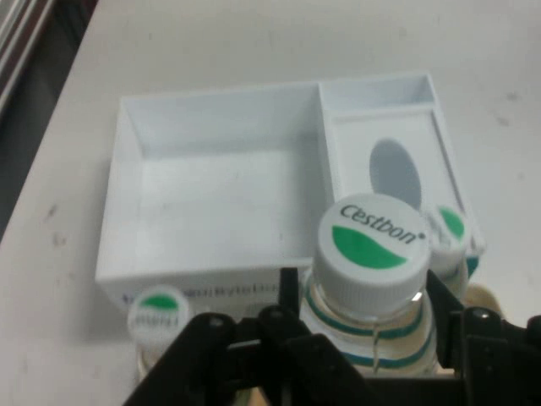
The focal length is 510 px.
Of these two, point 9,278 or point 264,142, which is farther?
point 264,142

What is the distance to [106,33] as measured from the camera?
2.214 feet

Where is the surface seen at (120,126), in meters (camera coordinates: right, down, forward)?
(-0.141, -0.072, 0.482)

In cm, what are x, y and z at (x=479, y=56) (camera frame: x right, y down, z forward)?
(24.7, -17.3, 61.1)

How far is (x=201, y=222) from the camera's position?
20.02 inches

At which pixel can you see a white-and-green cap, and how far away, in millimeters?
(371, 249), 150 millimeters

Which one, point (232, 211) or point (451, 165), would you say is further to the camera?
point (232, 211)

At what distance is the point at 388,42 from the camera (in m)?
0.634

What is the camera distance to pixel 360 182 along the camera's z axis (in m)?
0.431

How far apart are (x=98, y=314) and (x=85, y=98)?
277 millimetres

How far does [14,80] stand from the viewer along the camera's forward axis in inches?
30.06

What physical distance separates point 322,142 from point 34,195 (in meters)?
0.306

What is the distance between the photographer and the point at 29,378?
43.8cm

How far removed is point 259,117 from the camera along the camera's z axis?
0.531 metres

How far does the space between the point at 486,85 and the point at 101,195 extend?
44.2 centimetres

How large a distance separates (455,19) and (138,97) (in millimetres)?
412

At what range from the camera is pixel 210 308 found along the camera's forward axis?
450 mm

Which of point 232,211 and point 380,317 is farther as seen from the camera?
point 232,211
